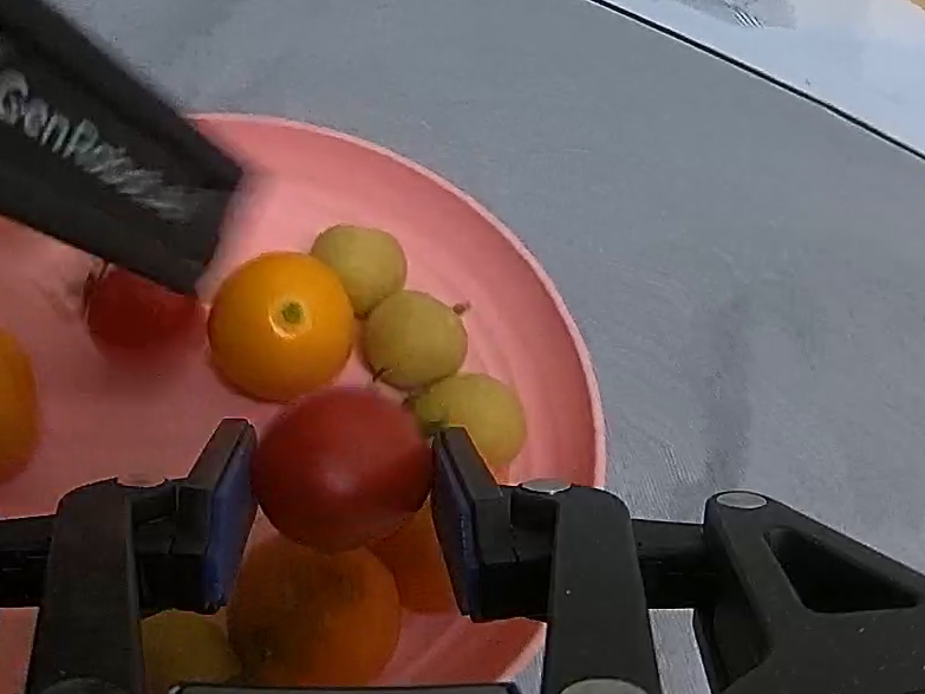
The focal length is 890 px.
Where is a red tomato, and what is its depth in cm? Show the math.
Pixel: (344, 467)
Edge pixels: (266, 514), (414, 425)
Size in pixels = √((414 − 266)² + (514 − 425)²) = 173 px
True size ≈ 2.7 cm
Distance = focal length × true size ÷ size in pixels = 890 × 2.7 ÷ 173 = 13.9 cm
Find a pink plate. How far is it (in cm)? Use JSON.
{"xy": [115, 419], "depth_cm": 22.8}
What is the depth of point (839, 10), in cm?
39.1
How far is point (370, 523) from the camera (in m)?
0.131
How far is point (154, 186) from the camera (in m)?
0.096
